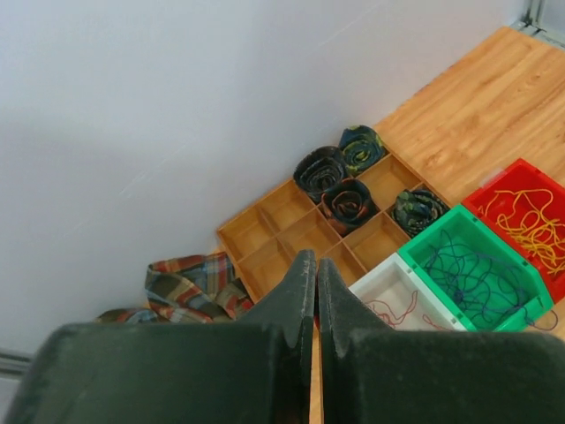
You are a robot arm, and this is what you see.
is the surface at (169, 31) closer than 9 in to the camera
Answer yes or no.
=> no
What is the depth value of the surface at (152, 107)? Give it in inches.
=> about 20.3 in
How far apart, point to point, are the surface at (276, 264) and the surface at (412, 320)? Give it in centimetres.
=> about 24.9 cm
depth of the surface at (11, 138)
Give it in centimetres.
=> about 45.8 cm
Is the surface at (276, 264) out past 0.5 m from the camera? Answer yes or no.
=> yes
